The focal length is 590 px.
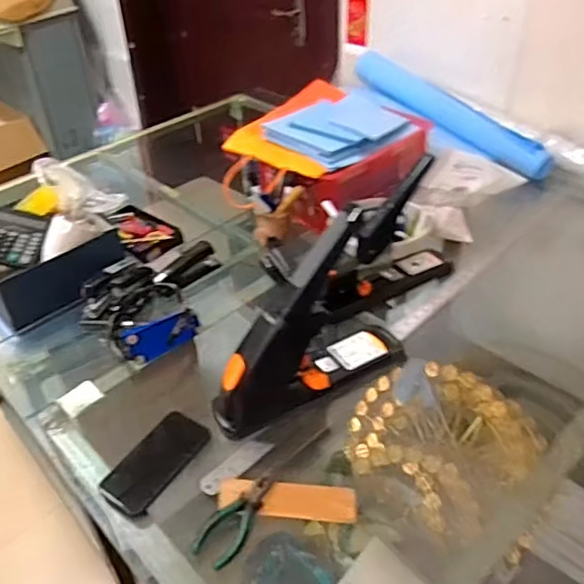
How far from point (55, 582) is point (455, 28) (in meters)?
1.986

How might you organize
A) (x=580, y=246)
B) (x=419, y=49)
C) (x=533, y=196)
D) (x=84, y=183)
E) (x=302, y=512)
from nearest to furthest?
(x=302, y=512)
(x=84, y=183)
(x=533, y=196)
(x=580, y=246)
(x=419, y=49)

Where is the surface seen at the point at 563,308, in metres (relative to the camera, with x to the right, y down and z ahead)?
(0.806, 0.049, 1.825)

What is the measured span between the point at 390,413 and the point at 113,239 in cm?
99.1

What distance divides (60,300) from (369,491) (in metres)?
0.980

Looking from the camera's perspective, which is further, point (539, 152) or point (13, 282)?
point (539, 152)

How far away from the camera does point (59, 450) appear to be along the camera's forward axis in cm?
88.5

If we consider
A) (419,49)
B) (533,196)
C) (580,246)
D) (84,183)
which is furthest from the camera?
(419,49)

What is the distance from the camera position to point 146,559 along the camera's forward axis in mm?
753

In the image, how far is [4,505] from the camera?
2.026m

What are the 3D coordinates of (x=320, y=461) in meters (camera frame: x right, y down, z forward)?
(0.076, 0.470, 1.643)

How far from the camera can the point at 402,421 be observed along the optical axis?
175.3cm

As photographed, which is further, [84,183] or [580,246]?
[580,246]

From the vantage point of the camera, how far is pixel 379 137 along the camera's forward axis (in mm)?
1305

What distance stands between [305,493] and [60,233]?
0.708 m

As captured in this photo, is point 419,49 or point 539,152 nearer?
point 539,152

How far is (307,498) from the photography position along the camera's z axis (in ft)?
2.533

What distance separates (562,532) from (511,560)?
0.143 meters

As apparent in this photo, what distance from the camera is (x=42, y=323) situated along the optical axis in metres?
1.111

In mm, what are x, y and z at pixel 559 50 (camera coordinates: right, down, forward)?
(692, -629, 1577)

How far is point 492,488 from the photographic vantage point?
1.630 m

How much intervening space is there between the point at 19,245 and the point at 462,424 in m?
1.231

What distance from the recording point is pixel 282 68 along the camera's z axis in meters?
2.714
